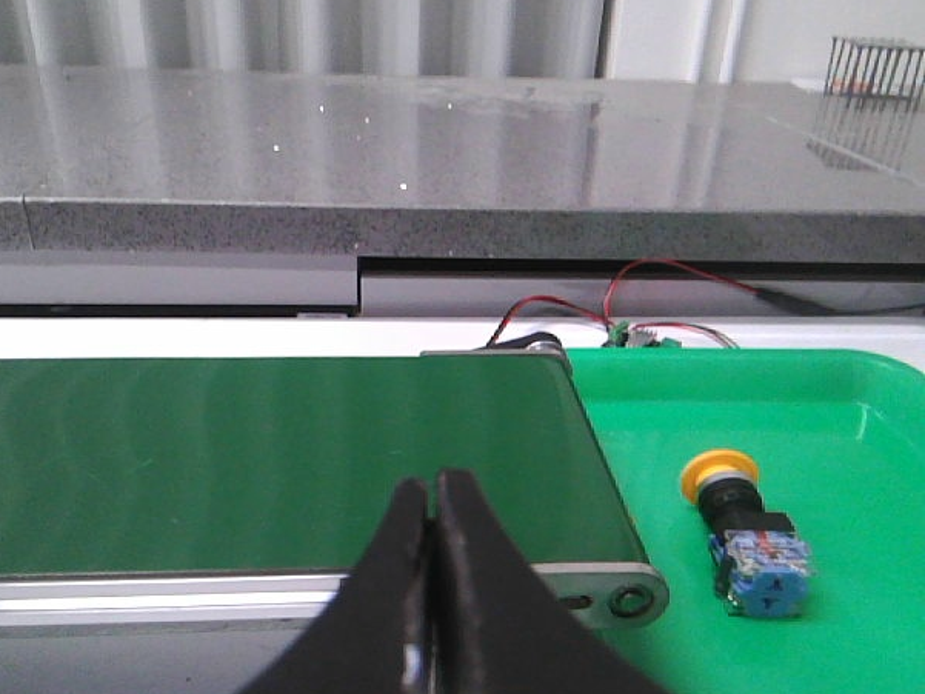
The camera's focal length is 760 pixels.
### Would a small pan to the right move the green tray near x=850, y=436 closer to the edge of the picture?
No

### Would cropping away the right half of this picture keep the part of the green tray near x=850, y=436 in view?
No

